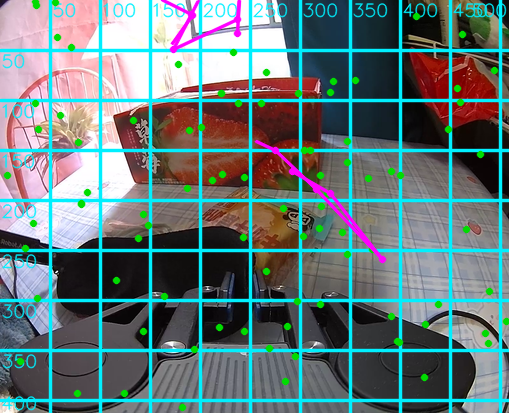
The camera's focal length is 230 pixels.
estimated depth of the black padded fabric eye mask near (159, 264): 17.2 centimetres
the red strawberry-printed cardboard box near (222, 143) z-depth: 28.9 centimetres
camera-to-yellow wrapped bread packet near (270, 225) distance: 19.4 centimetres
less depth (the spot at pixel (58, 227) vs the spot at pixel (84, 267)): the spot at pixel (84, 267)
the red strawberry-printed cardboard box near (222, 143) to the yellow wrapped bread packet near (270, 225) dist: 14.9 centimetres
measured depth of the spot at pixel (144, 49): 65.1 centimetres
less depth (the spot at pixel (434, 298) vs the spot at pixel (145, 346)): the spot at pixel (145, 346)
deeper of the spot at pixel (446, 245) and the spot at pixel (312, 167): the spot at pixel (312, 167)
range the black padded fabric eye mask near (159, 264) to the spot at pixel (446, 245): 28.6 centimetres
